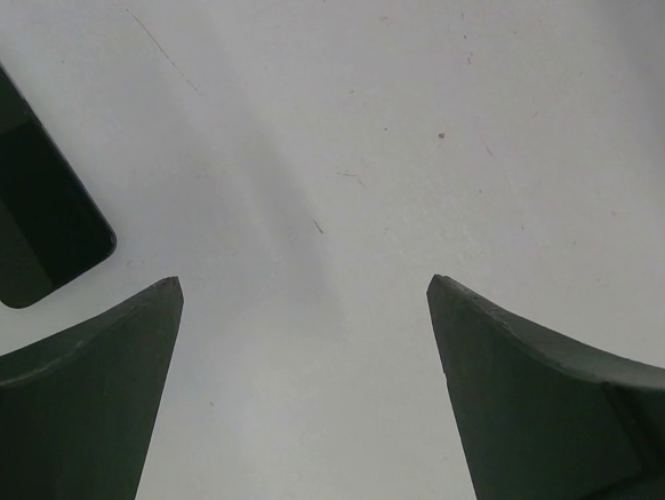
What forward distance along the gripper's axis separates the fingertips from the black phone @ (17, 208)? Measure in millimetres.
87
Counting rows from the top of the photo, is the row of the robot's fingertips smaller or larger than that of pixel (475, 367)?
smaller
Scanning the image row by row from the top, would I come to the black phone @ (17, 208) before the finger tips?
yes
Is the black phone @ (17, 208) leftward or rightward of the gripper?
left
